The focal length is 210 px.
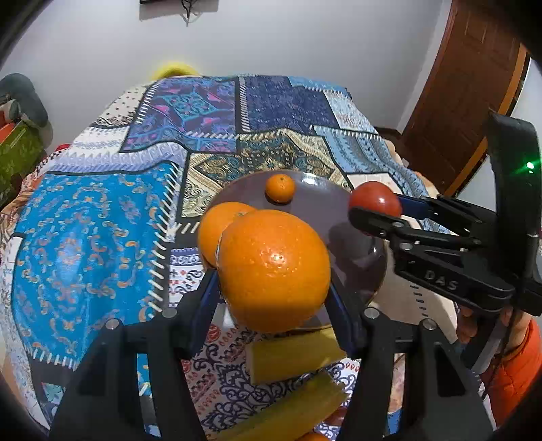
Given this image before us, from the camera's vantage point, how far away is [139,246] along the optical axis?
17.4 centimetres

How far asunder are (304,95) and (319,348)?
47.9 cm

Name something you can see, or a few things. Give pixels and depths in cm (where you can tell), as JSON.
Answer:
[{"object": "small mandarin", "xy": [280, 187], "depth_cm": 23.3}, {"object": "dark purple plate", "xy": [318, 207], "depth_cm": 24.9}, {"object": "wooden door", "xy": [467, 84]}, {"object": "patchwork cloth", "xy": [101, 217], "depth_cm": 17.2}]

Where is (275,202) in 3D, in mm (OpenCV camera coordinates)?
(5, -19, 243)

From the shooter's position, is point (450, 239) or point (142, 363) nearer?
point (450, 239)

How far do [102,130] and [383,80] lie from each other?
1.889 metres

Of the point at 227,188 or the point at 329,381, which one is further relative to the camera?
the point at 227,188

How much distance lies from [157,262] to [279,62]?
130.8cm

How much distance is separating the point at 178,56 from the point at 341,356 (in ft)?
4.248

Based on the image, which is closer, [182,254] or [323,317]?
[323,317]

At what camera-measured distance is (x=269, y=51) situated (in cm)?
93.1

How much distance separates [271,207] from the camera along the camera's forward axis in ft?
0.790

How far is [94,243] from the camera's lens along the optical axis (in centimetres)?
15.2

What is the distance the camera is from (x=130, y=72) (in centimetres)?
72.0

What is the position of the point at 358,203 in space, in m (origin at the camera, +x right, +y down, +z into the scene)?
(0.071, -0.012, 0.161)

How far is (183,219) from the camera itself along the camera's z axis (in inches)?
8.27

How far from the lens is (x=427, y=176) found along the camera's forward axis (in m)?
1.579

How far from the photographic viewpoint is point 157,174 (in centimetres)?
22.2
